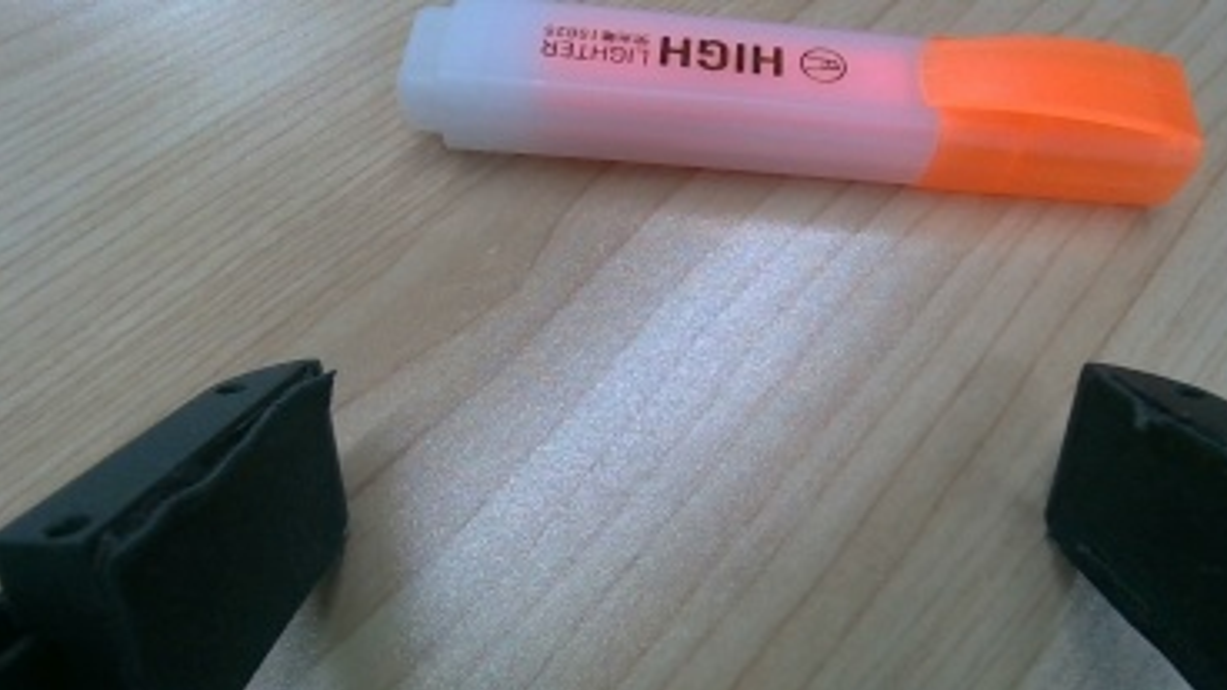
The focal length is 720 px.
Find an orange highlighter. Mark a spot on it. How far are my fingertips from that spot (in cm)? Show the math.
Where the fingertips would meet: pixel (715, 441), depth ≈ 11.2 cm
Orange highlighter: pixel (801, 101), depth ≈ 10.5 cm
Forward = object depth − fingertip depth = 10.5 − 11.2 = -0.7 cm
Right of the fingertips ≈ 1.2 cm
Down from the fingertips ≈ -5.0 cm
Total distance = √(forward² + right² + down²) = √((-0.7)² + 1.2² + (-5.0)²) = 5.2 cm
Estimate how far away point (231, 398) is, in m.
0.072
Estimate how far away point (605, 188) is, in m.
0.115
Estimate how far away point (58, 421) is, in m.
0.098
